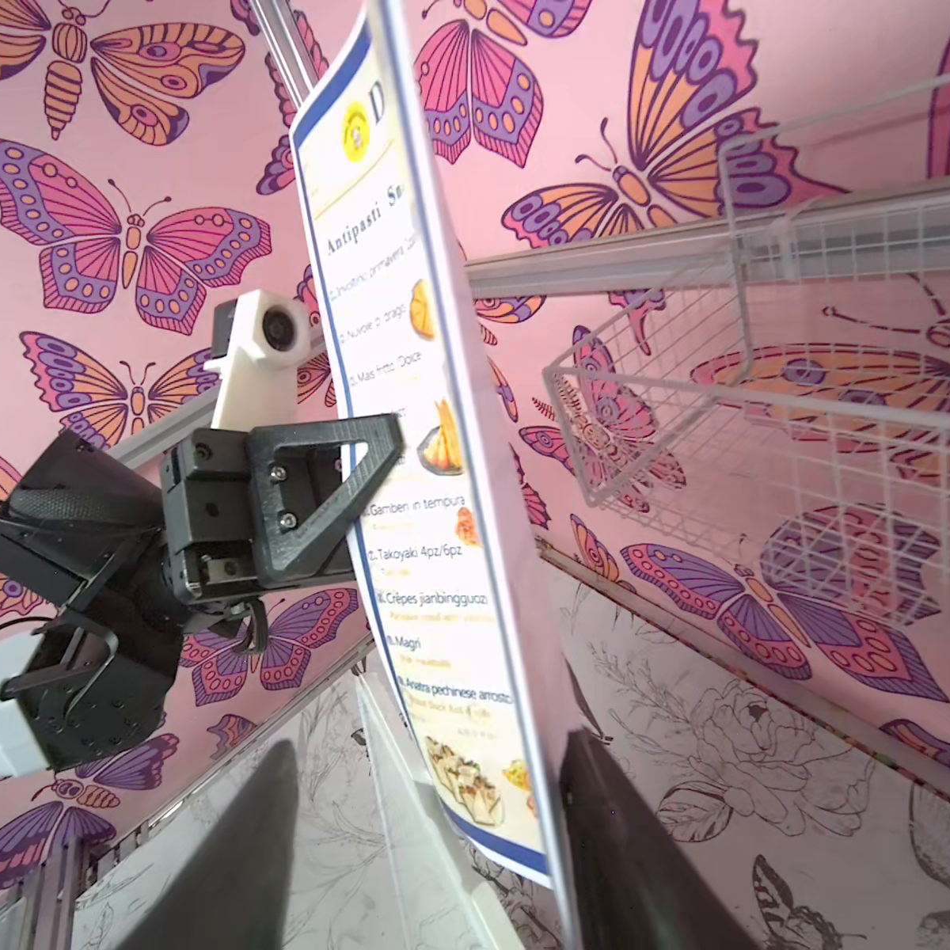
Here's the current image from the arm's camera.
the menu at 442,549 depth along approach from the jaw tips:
104 mm
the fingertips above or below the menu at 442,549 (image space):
below
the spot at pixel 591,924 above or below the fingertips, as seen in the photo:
below
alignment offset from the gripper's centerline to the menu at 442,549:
right by 3 mm, down by 28 mm
